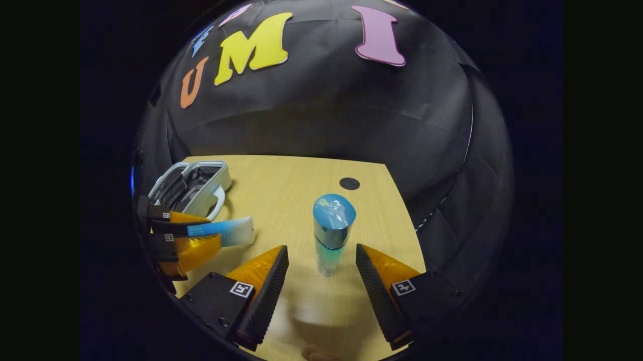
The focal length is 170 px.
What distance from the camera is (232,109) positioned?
1.687 ft

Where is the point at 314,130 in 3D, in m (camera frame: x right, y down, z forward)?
(-0.016, -0.280, 0.574)

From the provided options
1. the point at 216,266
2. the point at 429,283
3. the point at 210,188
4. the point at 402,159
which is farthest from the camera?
the point at 402,159

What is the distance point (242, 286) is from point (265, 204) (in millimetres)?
323

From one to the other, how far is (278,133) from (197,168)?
0.344 metres

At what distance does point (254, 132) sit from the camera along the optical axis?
59.2 centimetres

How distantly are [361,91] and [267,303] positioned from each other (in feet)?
2.123

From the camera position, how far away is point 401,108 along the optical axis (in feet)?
1.569

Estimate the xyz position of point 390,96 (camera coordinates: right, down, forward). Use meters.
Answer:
(0.260, -0.408, 0.454)

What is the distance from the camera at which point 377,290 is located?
0.086 m

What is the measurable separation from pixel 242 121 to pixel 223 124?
0.092 metres

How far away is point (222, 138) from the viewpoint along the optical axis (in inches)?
23.92

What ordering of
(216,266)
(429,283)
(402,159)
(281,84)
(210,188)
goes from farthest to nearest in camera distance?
(402,159) → (281,84) → (210,188) → (216,266) → (429,283)

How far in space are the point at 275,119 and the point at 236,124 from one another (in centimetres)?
17.8

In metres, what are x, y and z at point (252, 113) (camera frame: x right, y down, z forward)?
(-0.258, -0.365, 0.534)

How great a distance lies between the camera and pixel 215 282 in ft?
0.238

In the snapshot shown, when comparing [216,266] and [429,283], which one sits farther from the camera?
[216,266]

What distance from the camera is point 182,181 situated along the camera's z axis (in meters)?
0.398

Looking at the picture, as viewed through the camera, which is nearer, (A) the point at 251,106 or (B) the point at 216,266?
(B) the point at 216,266

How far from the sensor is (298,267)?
0.255 meters

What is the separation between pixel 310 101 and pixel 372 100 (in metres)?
0.221

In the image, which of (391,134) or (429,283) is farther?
(391,134)

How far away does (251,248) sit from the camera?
0.918 feet
